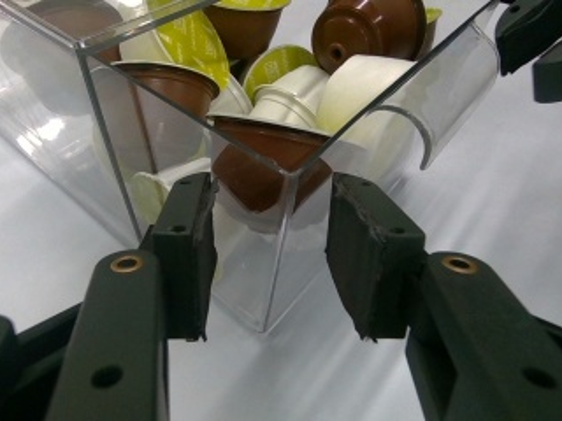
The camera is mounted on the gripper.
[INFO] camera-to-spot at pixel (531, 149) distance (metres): 0.267
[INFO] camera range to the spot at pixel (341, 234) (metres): 0.096
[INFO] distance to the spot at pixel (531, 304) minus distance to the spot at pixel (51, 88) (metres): 0.065
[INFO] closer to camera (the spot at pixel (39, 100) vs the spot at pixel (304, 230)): spot at pixel (304, 230)
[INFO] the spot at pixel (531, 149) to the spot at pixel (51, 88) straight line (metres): 0.283
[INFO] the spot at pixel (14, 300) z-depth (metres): 0.163
